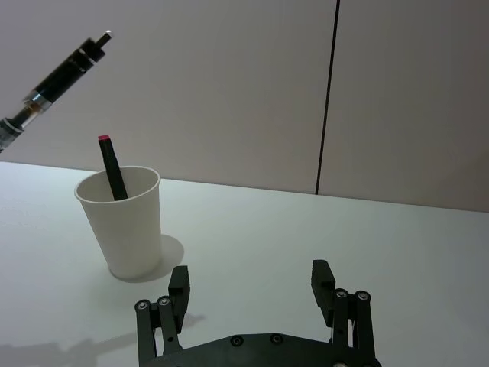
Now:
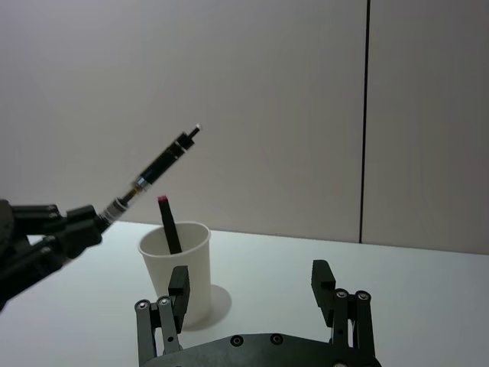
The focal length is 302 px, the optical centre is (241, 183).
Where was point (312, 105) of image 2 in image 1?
[278, 42]
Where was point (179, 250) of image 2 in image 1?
[125, 196]
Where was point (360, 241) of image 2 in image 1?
[316, 193]
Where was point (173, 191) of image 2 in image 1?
[120, 135]
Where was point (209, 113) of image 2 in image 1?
[161, 45]
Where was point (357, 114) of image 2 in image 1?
[324, 56]
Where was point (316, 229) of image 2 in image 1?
[273, 179]
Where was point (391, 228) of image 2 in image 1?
[347, 180]
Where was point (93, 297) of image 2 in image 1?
[25, 250]
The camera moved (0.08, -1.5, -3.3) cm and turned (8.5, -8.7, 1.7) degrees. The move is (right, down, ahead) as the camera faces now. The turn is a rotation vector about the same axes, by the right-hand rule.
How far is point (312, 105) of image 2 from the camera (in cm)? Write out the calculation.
Same point in image 1: (278, 42)
Lens distortion: small
Corrected for the turn = (278, 42) rotated by (-8.5, 8.7, -1.7) degrees = (319, 89)
Shift in y = 89 − 105 = -16 px
Pixels from centre = 89 − 183 = -94 px
Depth = (focal length × move down − pixels from centre × move ahead) ÷ shift = (302 × (-1.5) − (-94) × (-3.3)) ÷ (-16) = (-453 − 310.2) ÷ (-16) = -763.2 ÷ (-16) = 47.7 cm
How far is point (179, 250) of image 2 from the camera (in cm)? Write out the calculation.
Same point in image 1: (125, 196)
Lens distortion: small
Corrected for the turn = (125, 196) rotated by (-8.5, 8.7, -1.7) degrees = (175, 243)
Shift in y = 243 − 250 = -7 px, too small to triangulate
Depth by eye ≈ 39.6 cm
